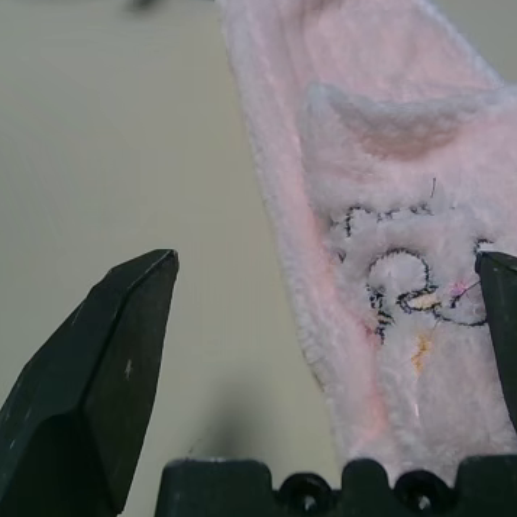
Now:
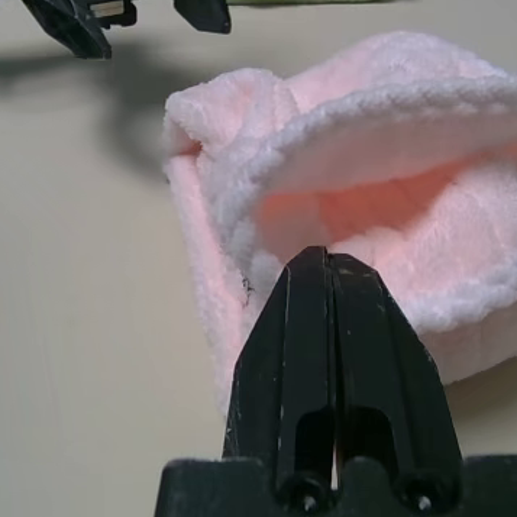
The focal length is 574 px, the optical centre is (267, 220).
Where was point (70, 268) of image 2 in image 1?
[103, 160]
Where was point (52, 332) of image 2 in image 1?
[84, 217]
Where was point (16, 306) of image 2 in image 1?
[47, 191]
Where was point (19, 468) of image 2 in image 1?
hidden
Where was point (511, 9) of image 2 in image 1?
out of view
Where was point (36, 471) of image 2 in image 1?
hidden
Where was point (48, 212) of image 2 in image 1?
[81, 107]
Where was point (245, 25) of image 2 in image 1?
out of view
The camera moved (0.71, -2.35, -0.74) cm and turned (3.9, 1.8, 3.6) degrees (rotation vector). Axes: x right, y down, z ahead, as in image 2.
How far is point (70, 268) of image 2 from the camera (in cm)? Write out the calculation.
Match in image 1: (103, 160)
Lens distortion: small
Without the rotation = (103, 160) rotated by (-3.9, -1.8, -3.6) degrees = (82, 210)
Shift in y = 210 - 268 = -58 px
Pixels from centre = 210 - 220 = -10 px
Depth = (focal length · move down - pixels from centre · move ahead) / shift = (574 · (-2.35) - (-10) · (-0.74)) / (-58) = (-1348.9 - 7.4) / (-58) = -1356.3 / (-58) = 23.4 cm
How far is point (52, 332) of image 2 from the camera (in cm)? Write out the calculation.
Match in image 1: (84, 217)
Lens distortion: small
Without the rotation = (84, 217) rotated by (-3.9, -1.8, -3.6) degrees = (65, 269)
Shift in y = 269 - 332 = -63 px
Pixels from centre = 269 - 220 = 49 px
Depth = (focal length · move down - pixels from centre · move ahead) / shift = (574 · (-2.35) - 49 · (-0.74)) / (-63) = (-1348.9 - (-36.26)) / (-63) = -1312.64 / (-63) = 20.8 cm
